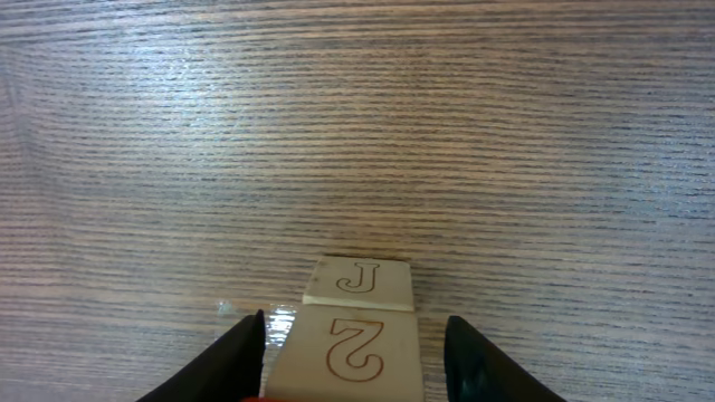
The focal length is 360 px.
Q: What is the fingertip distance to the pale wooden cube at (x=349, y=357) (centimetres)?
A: 2.0cm.
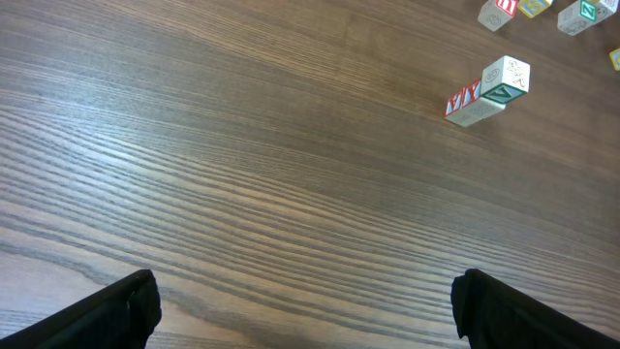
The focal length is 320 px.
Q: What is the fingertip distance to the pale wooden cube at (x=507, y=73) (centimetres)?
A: 30.0cm.
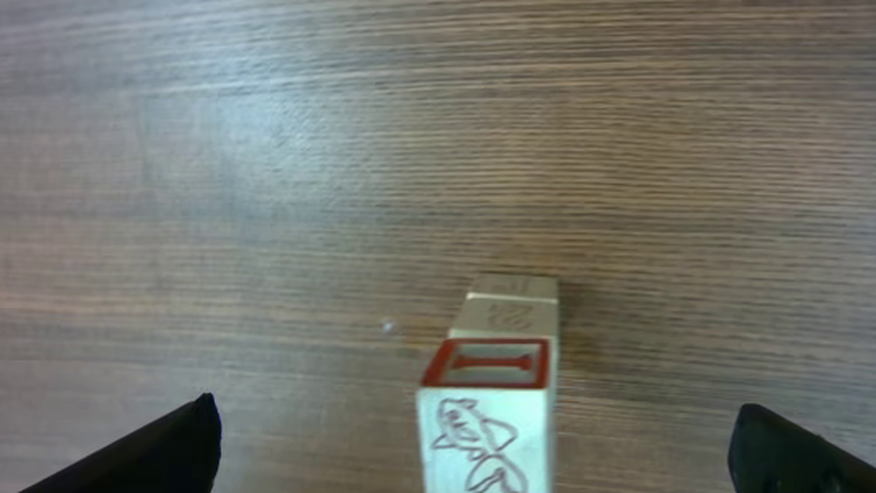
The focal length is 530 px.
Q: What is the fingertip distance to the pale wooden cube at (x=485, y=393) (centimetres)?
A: 2.4cm.
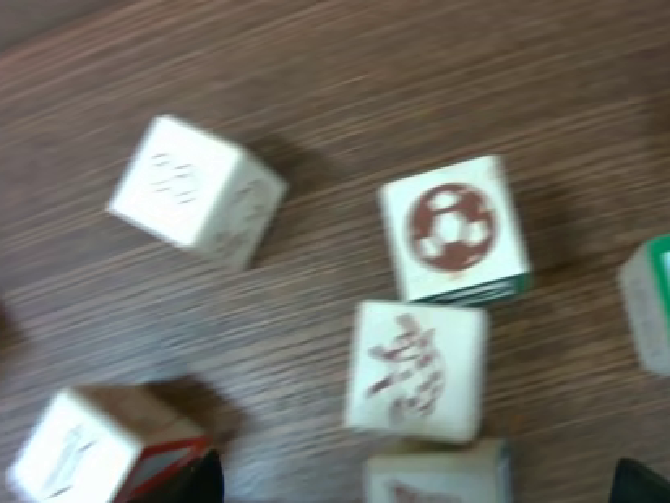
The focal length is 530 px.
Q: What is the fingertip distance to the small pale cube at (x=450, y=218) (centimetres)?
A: 6.3cm.
